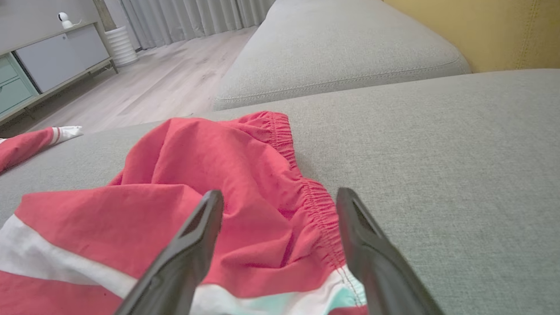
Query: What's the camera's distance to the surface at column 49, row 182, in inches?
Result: It's 13.6 in away.
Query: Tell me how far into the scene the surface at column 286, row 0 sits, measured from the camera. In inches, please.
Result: Somewhere near 70.5 in.
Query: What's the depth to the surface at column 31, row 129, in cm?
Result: Approximately 190.5 cm.
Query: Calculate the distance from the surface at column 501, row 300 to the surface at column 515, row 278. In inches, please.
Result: Best guess: 0.7 in.
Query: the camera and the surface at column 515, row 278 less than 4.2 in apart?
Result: no
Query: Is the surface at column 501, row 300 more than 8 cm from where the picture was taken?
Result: yes
